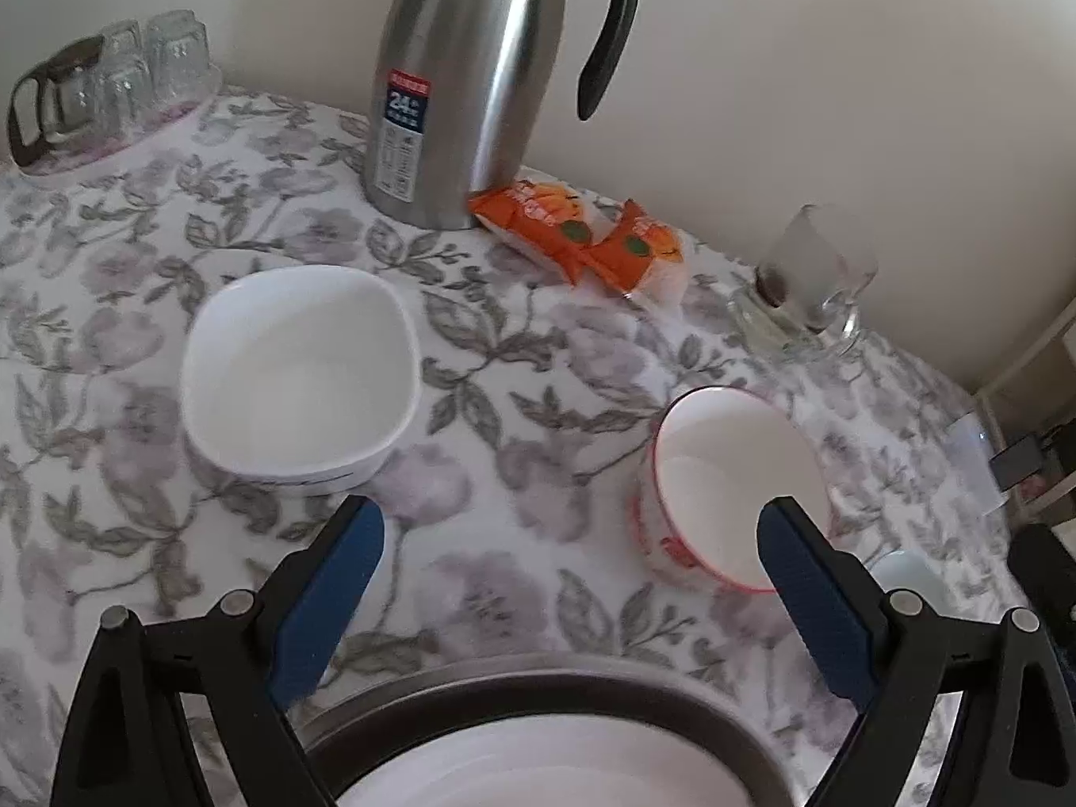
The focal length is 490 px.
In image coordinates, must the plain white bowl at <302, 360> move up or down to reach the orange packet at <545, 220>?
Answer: up
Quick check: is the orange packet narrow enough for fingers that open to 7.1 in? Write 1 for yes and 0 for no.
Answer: 1
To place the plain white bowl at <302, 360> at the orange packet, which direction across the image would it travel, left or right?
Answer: right
